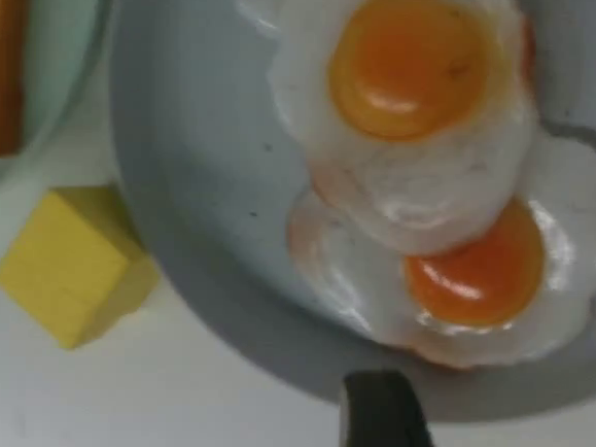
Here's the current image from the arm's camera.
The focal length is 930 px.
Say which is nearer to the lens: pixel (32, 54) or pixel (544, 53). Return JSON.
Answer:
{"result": "pixel (544, 53)"}
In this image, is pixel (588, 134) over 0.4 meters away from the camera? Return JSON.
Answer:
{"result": false}
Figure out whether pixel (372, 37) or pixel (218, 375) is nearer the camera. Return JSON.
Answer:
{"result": "pixel (372, 37)"}
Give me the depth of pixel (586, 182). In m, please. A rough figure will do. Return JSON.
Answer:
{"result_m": 0.25}
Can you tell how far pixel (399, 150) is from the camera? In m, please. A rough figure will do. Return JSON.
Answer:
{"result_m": 0.26}
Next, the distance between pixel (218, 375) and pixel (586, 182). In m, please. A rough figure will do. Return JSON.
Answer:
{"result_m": 0.12}
